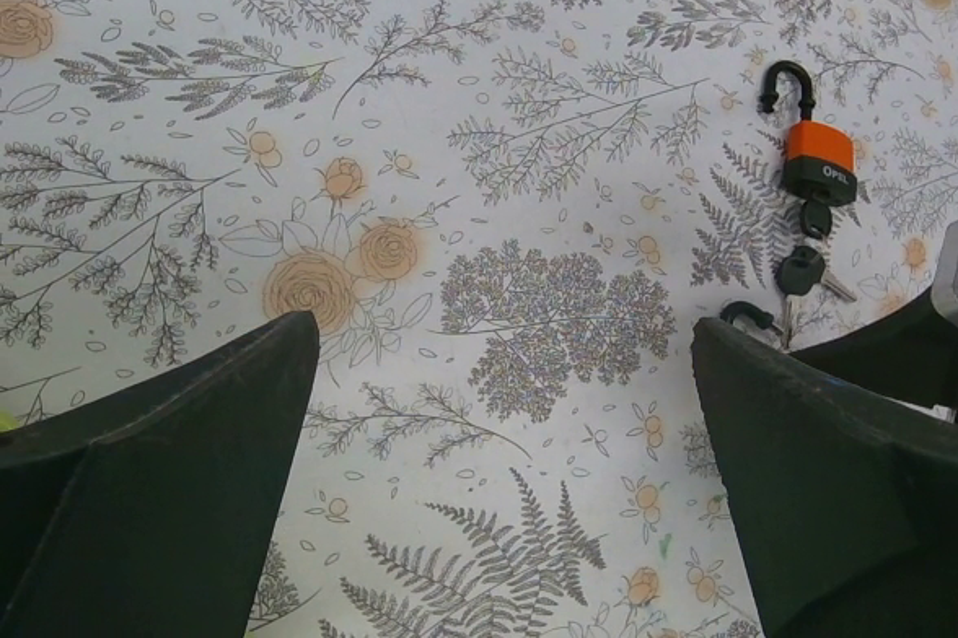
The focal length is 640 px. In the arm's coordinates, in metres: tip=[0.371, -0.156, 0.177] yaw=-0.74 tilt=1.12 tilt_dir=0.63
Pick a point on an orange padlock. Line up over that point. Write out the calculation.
Orange padlock: pixel (820, 161)
Going straight down, the gripper lands at: (375, 354)
Error right in the image ≈ 0.250 m
Error up in the image ≈ 0.117 m
Image right, in the arm's axes = (cos(yaw), sin(yaw)) = (cos(-0.74), sin(-0.74)) = (0.738, -0.674)
Image up, in the arm's axes = (-sin(yaw), cos(yaw)) = (0.674, 0.738)
Move = error right · image right + error up · image up = 0.250 · (0.738, -0.674) + 0.117 · (0.674, 0.738) = (0.263, -0.082) m
Goal = tip + move = (0.371, -0.156) + (0.263, -0.082) = (0.634, -0.238) m
Length of the move = √(0.263² + (-0.082)²) = 0.275 m
Lined up before moving (within 0.02 m)? 0.275 ≥ 0.02, so no
